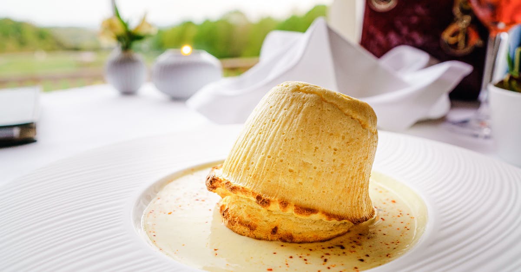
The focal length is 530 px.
Need the white folded napkin's length. Tell me briefly. Answer: Maybe 207 mm.
What is the real-world size of the cream sauce at its longest? Tell me briefly. Answer: close to 125 mm
What would you say the width of the souffle crust is? Tell me briefly. Answer: 69 mm or so.
I want to know how far the souffle crust seen at (298, 165) is from the white folded napkin seen at (341, 74). Tell me briefly. Answer: It's about 181 mm.
Is the white folded napkin nearer to the camera than the cream sauce, or the other way round? Tell me briefly. Answer: The cream sauce is in front.
